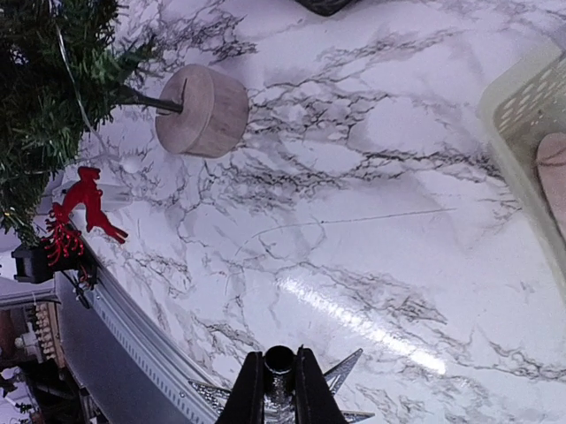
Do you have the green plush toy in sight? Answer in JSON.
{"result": false}

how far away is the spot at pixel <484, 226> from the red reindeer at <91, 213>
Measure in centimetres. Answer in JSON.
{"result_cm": 29.4}

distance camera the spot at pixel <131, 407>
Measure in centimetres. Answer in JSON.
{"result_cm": 49.9}

